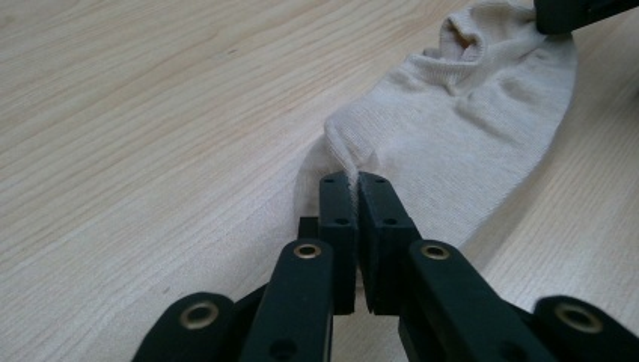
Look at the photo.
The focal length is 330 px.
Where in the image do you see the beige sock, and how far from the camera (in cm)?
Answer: column 469, row 127, 16.1 centimeters
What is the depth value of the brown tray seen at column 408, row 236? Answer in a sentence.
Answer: There isn't a brown tray in this view.
